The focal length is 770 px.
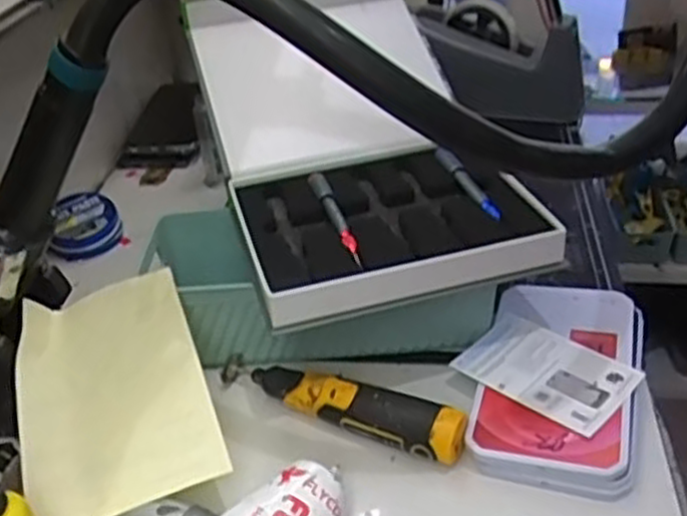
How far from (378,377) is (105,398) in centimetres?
18.1

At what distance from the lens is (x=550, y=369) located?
1.602ft

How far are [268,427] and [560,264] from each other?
0.212 meters

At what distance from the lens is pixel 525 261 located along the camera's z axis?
47.5 centimetres

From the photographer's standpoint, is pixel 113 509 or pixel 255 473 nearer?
pixel 113 509

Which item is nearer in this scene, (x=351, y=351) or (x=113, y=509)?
(x=113, y=509)

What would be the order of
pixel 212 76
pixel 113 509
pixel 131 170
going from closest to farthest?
pixel 113 509 < pixel 212 76 < pixel 131 170

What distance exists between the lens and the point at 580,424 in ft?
1.469

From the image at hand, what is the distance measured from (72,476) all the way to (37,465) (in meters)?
0.021

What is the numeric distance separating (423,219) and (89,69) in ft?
0.739

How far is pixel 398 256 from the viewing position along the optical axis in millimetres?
464

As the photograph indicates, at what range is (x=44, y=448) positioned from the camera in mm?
427

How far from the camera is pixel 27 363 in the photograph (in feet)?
1.528

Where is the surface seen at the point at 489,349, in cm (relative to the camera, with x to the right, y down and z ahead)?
(9.7, 6.1, 51.1)

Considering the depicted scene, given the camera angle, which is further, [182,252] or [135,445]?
[182,252]

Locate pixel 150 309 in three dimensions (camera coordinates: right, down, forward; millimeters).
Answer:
(-121, 32, 487)

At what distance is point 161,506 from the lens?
0.406 m

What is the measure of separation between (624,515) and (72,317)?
0.348 meters

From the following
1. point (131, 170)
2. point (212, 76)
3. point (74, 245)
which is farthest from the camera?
point (131, 170)

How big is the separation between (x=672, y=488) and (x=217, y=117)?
39.2 centimetres

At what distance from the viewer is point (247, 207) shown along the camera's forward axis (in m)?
0.523

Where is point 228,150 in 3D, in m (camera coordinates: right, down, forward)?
(-0.085, -0.080, 0.568)

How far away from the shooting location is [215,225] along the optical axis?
0.584 m
